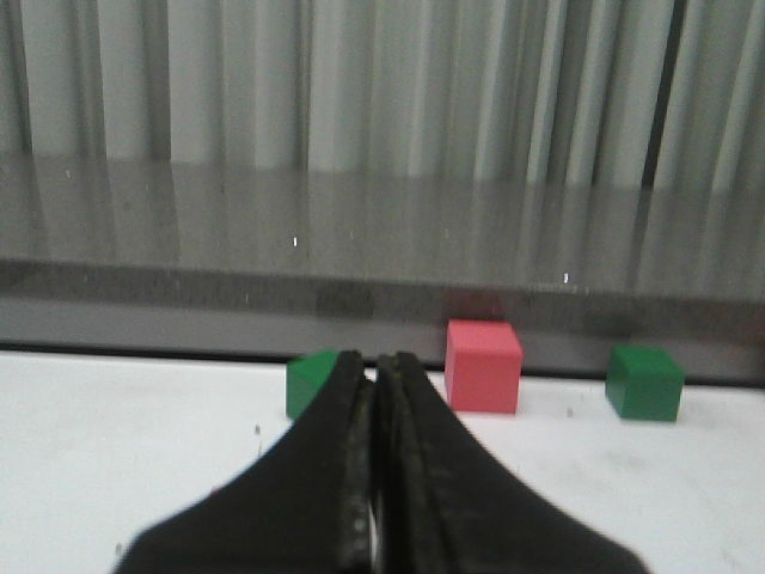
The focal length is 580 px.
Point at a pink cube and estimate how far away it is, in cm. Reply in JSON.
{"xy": [484, 353], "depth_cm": 50.6}
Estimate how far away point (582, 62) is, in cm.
110.9
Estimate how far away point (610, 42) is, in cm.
108.6
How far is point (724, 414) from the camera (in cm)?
54.3
